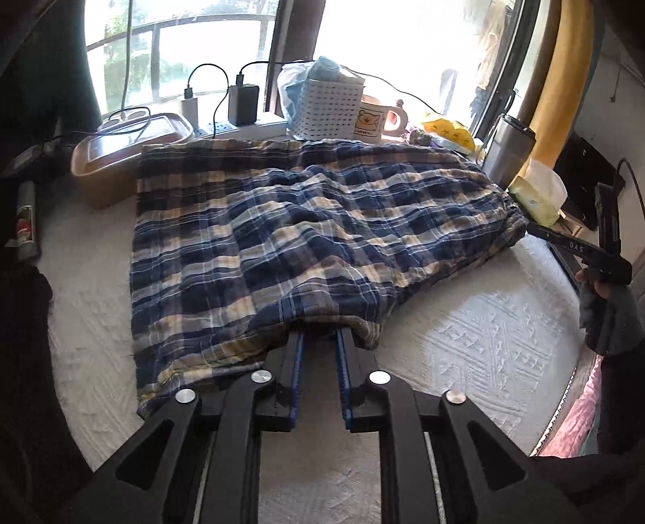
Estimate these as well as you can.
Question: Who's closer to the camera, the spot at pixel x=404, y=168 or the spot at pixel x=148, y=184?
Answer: The spot at pixel x=148, y=184 is nearer.

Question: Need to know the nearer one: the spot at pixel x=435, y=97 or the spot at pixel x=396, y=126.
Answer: Looks like the spot at pixel x=396, y=126.

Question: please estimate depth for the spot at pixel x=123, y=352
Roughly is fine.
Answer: 13 cm or so.

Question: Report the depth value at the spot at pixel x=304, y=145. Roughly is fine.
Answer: Estimated at 27 cm.

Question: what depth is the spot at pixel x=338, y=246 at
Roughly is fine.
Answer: It's roughly 17 cm from the lens.

